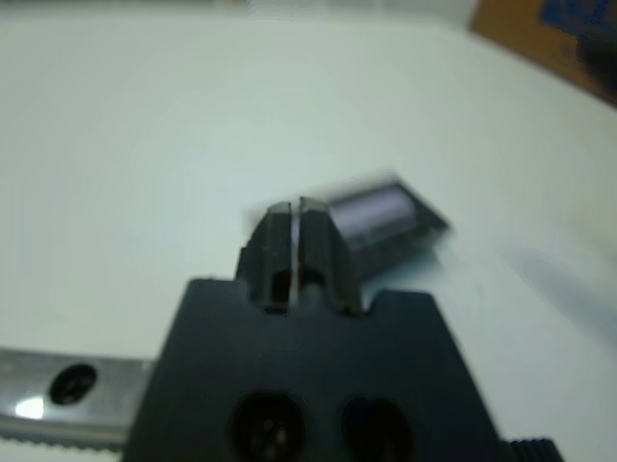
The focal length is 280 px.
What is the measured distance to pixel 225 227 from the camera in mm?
192

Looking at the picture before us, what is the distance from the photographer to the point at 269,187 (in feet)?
0.738

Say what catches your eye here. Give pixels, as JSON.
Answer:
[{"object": "lid", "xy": [371, 207]}]

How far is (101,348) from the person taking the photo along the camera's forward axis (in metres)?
0.132
